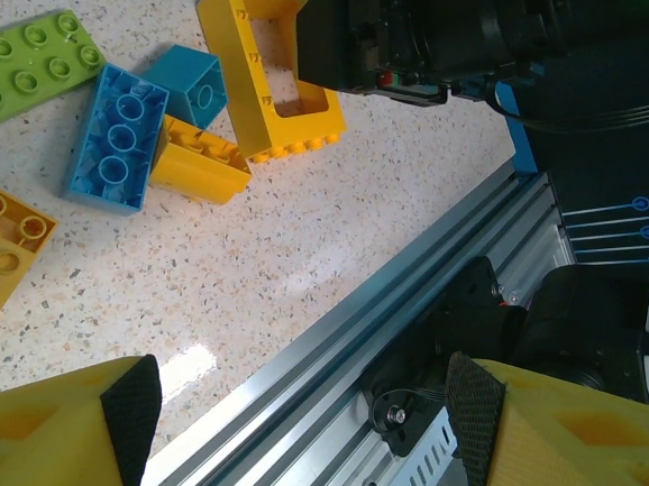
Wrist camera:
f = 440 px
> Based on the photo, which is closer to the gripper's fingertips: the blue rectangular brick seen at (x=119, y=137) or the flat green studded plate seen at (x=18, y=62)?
the blue rectangular brick
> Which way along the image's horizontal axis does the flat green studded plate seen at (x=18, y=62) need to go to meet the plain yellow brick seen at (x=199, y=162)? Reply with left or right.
right
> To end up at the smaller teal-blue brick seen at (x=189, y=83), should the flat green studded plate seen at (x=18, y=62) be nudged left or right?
right
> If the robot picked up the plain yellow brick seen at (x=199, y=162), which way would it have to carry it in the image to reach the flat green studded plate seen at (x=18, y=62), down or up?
up
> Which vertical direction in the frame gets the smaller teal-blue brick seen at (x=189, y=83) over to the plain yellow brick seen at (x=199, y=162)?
down
